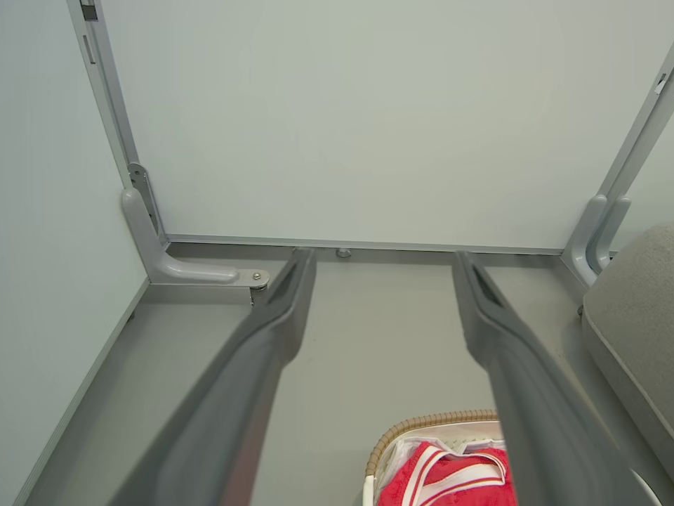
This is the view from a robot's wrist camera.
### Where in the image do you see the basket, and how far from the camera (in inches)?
(415,425), 15 in

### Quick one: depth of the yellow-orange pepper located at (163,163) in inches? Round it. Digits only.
not in view

